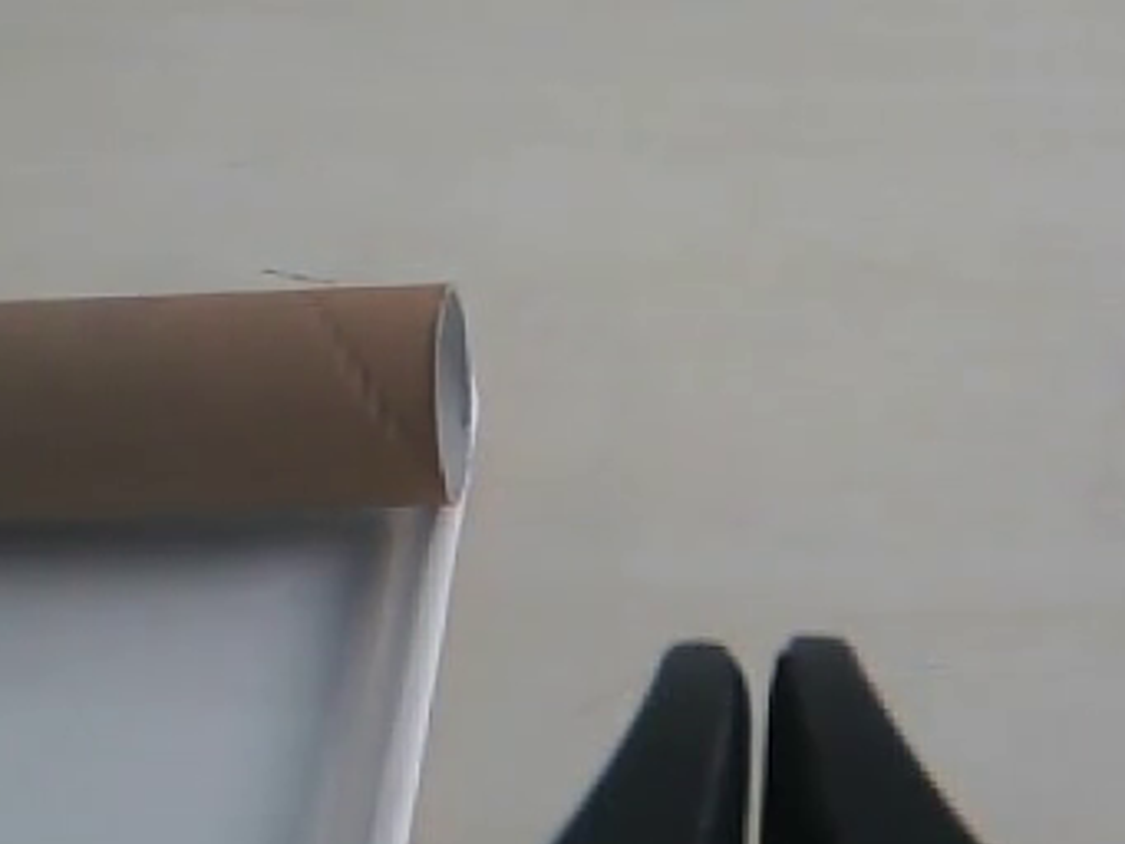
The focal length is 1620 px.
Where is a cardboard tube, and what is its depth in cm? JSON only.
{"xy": [64, 410], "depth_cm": 34.3}
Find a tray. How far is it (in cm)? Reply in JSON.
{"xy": [70, 786], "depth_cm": 32.6}
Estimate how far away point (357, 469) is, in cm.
35.4
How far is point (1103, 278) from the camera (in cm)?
47.5
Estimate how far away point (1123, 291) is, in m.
0.47
